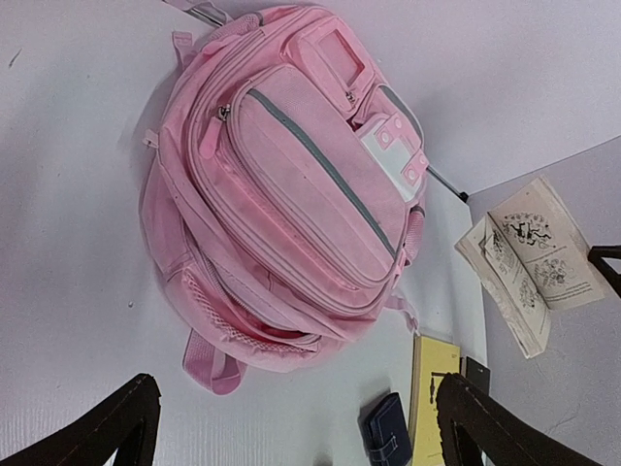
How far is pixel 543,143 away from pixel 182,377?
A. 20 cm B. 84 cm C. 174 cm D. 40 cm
B.
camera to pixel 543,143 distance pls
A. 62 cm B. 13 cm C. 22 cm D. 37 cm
A.
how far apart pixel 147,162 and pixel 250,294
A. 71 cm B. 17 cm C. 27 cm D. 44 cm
B.
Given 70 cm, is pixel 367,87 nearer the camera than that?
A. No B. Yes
B.
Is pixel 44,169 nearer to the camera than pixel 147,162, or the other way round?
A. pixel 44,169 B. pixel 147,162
A.
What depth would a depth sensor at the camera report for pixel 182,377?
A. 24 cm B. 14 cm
A.
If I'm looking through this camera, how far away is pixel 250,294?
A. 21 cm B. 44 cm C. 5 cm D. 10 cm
A.
